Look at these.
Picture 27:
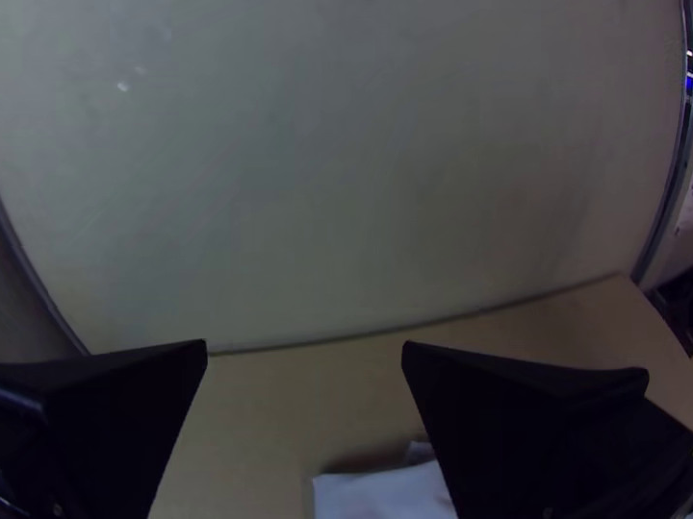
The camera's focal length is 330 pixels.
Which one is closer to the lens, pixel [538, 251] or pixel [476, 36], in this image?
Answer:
Pixel [476, 36]
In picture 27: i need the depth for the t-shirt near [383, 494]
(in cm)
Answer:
36.4cm
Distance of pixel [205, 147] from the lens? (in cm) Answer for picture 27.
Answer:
36.2cm
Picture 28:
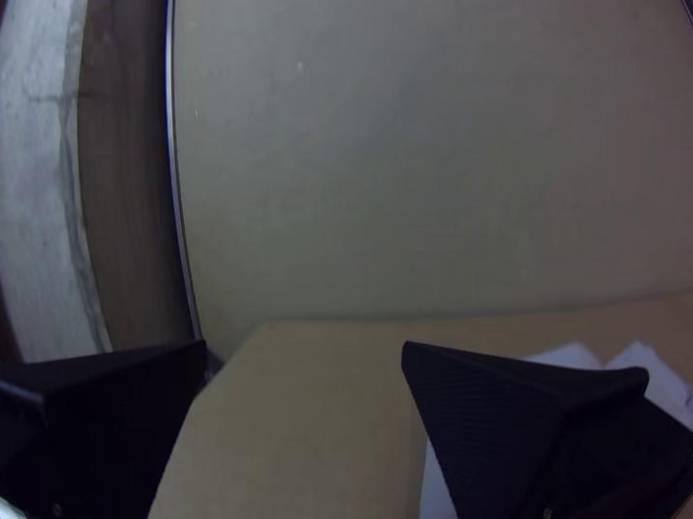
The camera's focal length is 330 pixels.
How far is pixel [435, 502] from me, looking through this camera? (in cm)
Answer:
19.2cm
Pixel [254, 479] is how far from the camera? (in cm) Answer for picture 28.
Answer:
22.2cm
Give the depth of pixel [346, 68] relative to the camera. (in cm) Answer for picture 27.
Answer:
35.0cm
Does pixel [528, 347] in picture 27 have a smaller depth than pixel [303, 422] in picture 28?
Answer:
No
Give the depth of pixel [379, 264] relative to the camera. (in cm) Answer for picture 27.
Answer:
52.8cm
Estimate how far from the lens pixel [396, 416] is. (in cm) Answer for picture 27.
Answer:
47.1cm
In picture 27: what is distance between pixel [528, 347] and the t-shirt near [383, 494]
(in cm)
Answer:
39.6cm
